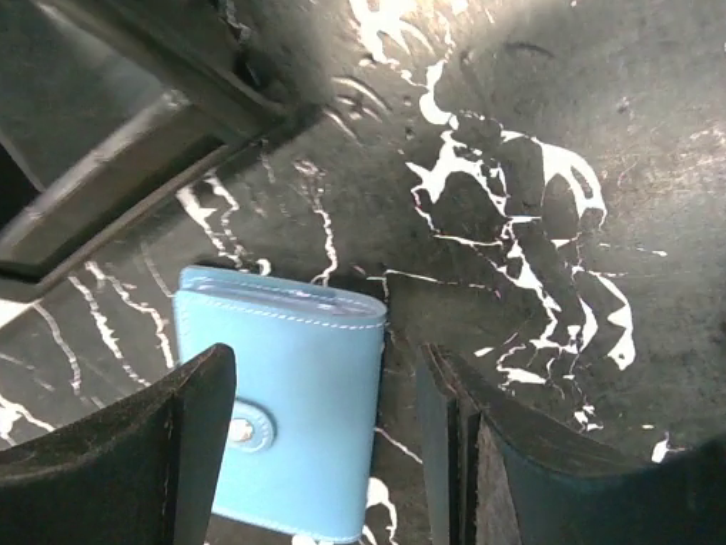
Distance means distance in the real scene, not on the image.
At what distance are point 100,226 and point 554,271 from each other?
0.468 feet

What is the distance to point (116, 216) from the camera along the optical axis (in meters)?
0.171

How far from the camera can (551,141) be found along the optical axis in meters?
0.164

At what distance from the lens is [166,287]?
0.217 meters

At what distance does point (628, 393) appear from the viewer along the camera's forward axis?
0.615 feet

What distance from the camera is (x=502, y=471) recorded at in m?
0.071

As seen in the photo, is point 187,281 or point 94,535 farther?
point 187,281

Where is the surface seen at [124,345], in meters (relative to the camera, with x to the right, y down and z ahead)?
(-0.101, 0.031, 0.234)

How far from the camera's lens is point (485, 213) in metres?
0.176

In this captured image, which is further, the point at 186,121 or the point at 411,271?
the point at 411,271

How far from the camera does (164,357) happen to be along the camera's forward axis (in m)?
0.231

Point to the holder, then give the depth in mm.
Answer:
[284, 407], 200 mm

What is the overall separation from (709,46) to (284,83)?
0.385 feet

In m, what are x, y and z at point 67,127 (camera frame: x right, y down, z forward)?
(-0.103, -0.050, 0.194)

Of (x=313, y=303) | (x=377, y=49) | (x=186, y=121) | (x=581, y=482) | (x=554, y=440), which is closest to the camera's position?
(x=581, y=482)

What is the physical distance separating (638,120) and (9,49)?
0.201 m

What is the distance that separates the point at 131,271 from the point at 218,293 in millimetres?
51

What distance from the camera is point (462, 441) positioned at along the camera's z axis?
9.3cm
